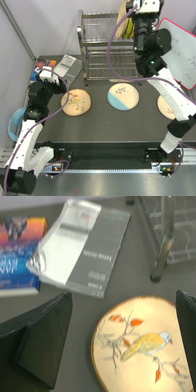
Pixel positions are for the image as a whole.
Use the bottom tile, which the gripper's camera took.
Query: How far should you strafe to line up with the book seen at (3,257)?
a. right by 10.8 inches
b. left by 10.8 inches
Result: b
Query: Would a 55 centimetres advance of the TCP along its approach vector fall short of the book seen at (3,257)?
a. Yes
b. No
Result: b
